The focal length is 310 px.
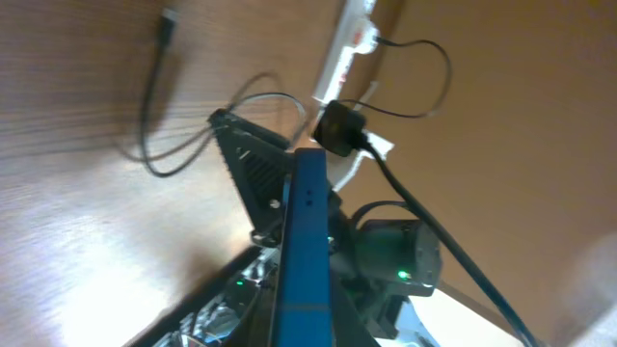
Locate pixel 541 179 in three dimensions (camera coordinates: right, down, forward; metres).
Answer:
(0.587, 0.014, 0.781)

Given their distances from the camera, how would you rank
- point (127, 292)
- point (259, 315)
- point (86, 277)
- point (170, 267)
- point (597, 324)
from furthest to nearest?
point (597, 324) → point (170, 267) → point (127, 292) → point (86, 277) → point (259, 315)

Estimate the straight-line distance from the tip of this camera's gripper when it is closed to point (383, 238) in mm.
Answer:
197

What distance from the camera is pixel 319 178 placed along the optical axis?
10.5 centimetres

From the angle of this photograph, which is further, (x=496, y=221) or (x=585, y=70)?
(x=496, y=221)

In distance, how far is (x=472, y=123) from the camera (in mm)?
825

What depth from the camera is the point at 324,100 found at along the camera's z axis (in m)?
0.573

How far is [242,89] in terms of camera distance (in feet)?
1.195

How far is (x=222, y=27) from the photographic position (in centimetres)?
29.0

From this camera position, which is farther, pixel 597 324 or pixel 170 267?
pixel 597 324

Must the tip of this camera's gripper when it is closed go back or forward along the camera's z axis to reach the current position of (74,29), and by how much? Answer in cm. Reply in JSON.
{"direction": "forward", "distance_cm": 9.0}

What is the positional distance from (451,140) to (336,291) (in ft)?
2.883

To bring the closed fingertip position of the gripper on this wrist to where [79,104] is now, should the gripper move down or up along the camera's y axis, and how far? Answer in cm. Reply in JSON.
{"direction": "up", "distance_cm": 8.1}

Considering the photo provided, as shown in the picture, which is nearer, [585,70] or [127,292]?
[127,292]

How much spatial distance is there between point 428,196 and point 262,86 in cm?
68.5

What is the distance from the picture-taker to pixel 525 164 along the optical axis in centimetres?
78.9

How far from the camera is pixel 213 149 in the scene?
0.372 metres

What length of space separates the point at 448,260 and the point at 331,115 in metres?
0.840

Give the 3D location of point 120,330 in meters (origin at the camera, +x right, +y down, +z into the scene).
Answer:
(-0.231, 0.191, 0.379)

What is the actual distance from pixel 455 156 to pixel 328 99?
47.1cm

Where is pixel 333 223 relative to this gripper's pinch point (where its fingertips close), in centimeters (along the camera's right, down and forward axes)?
(2.3, 1.1, 18.9)

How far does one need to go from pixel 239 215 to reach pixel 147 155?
10.36 inches

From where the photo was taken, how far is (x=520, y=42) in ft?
2.452

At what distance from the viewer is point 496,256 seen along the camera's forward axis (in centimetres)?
87.0

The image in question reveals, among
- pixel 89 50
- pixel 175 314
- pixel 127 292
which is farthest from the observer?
pixel 175 314

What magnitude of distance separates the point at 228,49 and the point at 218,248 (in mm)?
327

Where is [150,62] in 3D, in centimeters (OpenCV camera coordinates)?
(-12.3, -8.7, 24.1)
